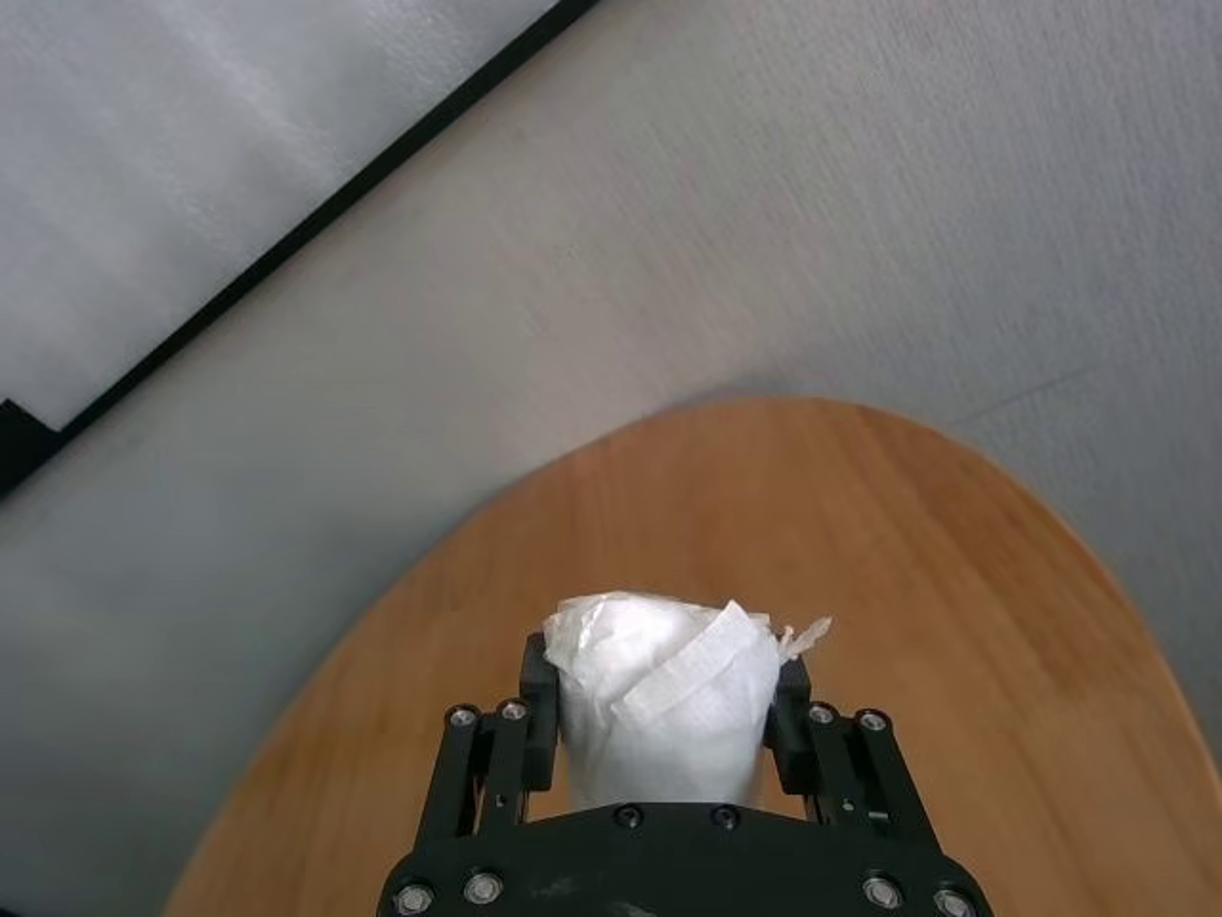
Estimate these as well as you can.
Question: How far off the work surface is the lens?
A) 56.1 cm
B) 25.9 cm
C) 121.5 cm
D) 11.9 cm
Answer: B)

